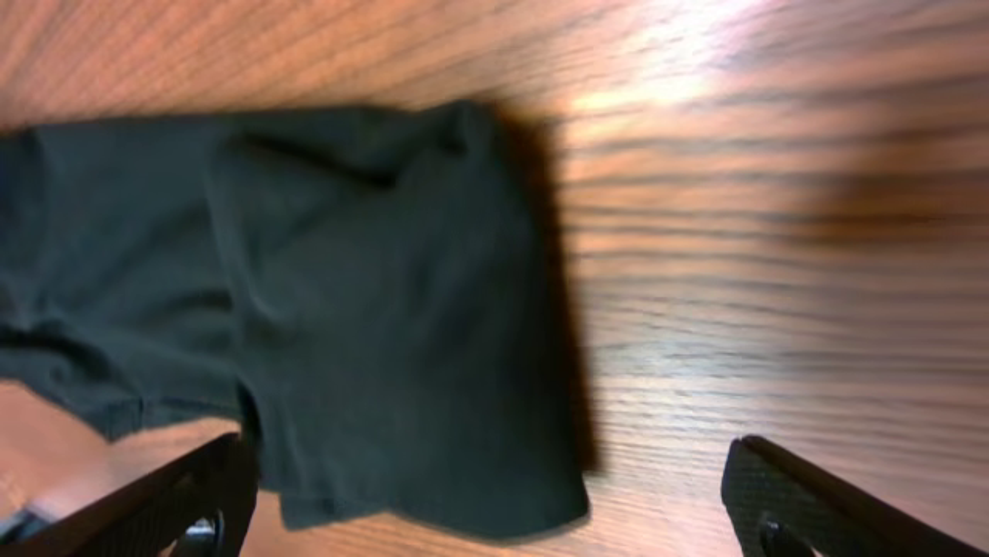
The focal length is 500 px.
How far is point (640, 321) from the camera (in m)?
0.15
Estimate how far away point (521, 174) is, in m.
0.14
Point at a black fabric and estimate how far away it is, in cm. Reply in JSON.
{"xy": [272, 265], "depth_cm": 17.4}
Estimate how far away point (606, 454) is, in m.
0.18
